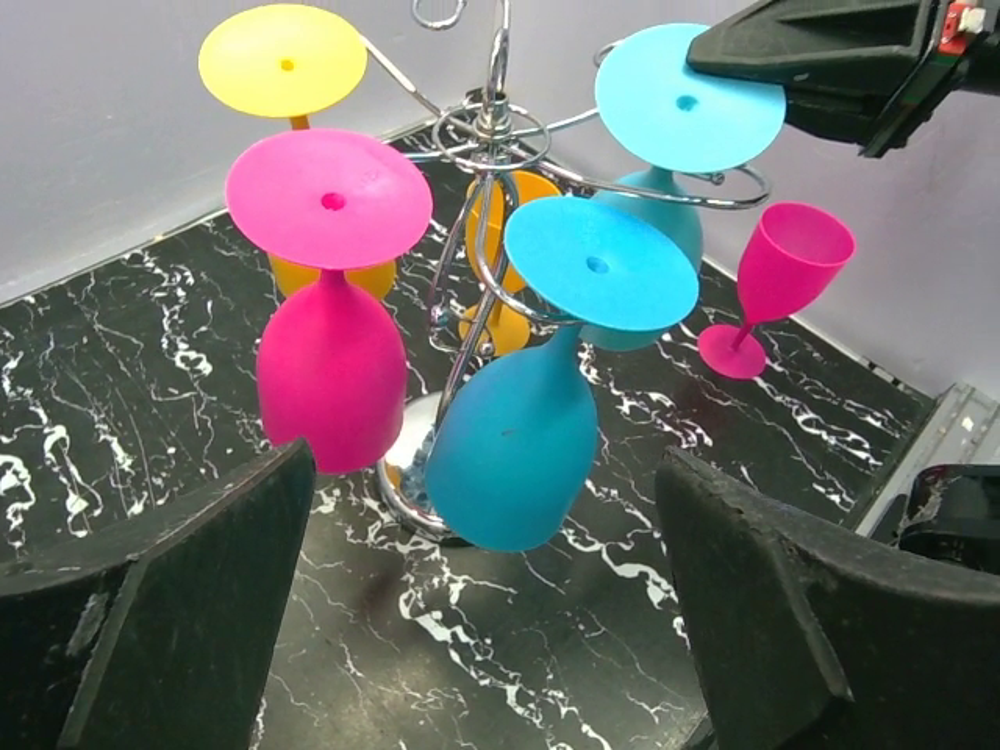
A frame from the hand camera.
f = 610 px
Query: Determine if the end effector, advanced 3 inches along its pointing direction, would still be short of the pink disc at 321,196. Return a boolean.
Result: true
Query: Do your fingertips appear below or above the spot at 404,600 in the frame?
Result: above
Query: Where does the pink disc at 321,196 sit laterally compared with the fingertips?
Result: 2.5 inches left
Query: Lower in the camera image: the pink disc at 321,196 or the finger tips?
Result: the finger tips
